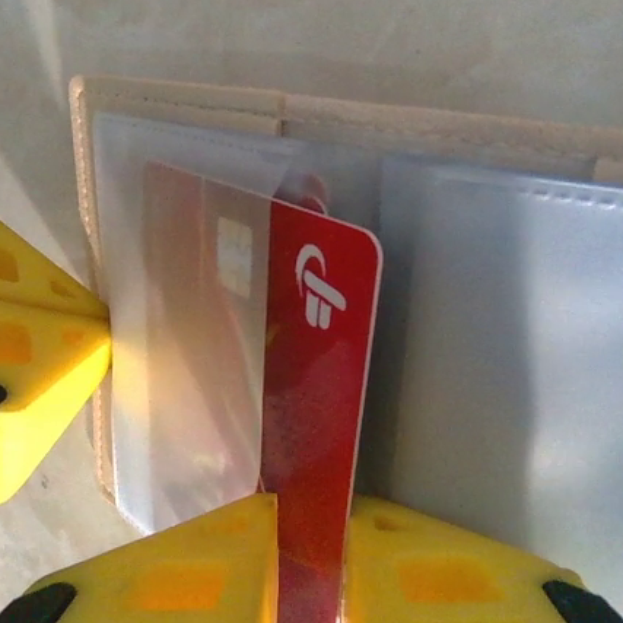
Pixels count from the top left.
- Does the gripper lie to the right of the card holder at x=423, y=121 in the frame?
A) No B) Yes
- A) No
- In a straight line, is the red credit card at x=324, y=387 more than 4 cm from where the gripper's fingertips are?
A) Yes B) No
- B) No
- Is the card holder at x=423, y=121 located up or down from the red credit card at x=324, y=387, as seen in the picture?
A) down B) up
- B) up
